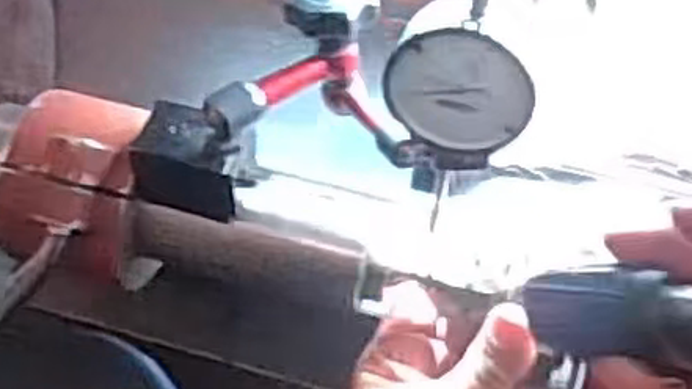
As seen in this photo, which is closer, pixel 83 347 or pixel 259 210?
pixel 259 210

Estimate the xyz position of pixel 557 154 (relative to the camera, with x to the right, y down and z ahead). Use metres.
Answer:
(0.122, -0.023, 0.616)

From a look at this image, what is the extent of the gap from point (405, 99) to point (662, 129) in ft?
0.830

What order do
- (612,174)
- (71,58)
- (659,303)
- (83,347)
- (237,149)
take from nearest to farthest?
(659,303)
(237,149)
(83,347)
(612,174)
(71,58)

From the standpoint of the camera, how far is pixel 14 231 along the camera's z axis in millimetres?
456

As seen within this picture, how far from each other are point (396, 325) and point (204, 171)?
11.5 centimetres

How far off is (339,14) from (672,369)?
0.607 feet

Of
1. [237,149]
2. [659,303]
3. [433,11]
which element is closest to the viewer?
[659,303]

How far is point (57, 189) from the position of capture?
0.436 m

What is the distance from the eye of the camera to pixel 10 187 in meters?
0.452

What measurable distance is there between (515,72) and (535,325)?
0.289 ft

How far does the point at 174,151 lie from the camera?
43.6 centimetres

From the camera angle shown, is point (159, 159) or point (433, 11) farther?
point (159, 159)

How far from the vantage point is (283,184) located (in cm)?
46.7

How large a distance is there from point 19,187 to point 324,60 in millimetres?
141

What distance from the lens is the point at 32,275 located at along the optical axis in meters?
0.451

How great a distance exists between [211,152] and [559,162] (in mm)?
251

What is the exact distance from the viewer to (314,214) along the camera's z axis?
0.460m

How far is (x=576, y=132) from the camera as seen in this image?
62.0 cm

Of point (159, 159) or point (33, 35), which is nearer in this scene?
point (159, 159)

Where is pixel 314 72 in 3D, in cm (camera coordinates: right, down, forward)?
(-1.3, -5.1, 43.9)

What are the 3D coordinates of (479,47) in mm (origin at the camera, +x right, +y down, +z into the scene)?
(47, -52, 375)

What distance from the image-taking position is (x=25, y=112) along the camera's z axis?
46.4 cm
